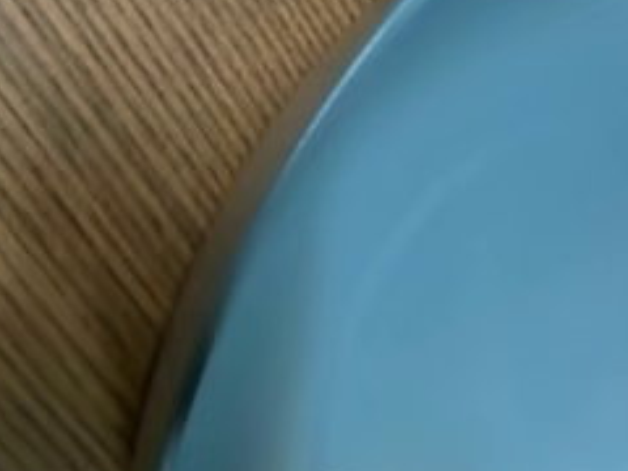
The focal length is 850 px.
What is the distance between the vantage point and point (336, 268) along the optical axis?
4.94 inches

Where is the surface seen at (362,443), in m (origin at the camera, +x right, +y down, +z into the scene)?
(0.007, 0.032, 0.135)

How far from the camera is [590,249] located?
0.145 m

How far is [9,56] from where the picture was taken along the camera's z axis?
112 mm

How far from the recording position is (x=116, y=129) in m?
0.120

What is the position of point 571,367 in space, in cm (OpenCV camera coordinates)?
(4.3, 2.2, 15.0)

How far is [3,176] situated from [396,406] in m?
0.070

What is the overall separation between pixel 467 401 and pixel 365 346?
2.2 centimetres

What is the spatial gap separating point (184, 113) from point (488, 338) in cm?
6.1

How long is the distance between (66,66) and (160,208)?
25 millimetres

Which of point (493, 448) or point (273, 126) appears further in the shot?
point (493, 448)

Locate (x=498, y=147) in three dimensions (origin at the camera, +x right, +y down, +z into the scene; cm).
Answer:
(2.8, -1.3, 13.3)

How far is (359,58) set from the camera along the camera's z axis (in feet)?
0.391

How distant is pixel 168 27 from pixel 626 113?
74 mm

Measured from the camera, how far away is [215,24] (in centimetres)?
12.3

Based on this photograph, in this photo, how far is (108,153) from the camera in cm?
12.0

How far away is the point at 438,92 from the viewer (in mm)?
126

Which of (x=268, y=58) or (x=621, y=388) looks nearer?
(x=268, y=58)

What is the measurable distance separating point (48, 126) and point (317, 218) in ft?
0.132

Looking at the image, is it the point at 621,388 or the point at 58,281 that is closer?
the point at 58,281

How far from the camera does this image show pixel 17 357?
119mm
